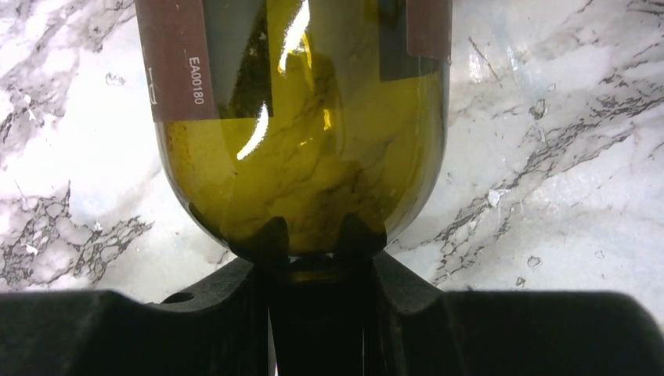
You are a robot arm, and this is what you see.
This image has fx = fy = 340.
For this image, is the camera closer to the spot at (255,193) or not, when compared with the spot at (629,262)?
Yep
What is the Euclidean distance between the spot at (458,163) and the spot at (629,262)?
Around 9.1 cm
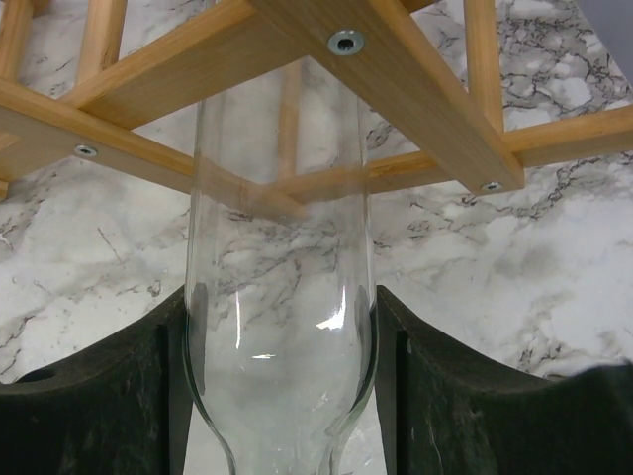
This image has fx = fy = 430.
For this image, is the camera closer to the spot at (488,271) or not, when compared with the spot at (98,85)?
Nope
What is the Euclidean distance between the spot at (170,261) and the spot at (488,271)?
Around 18.2 cm
